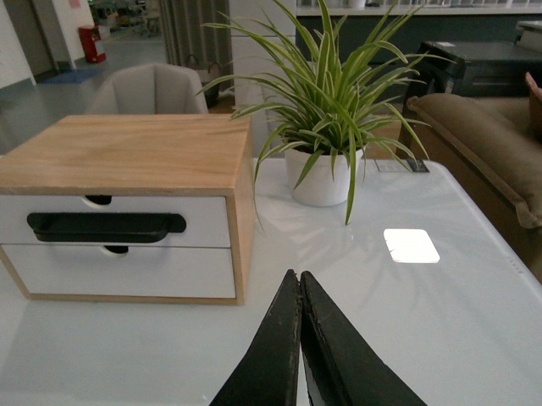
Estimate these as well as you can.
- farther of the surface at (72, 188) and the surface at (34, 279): The surface at (34, 279)
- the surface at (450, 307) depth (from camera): 20.5 in
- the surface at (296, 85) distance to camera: 24.5 in
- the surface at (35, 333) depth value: 18.9 in
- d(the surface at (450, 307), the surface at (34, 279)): 24.9 in
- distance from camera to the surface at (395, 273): 22.9 in
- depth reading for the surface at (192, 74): 46.9 in
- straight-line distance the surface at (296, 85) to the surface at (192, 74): 27.6 in
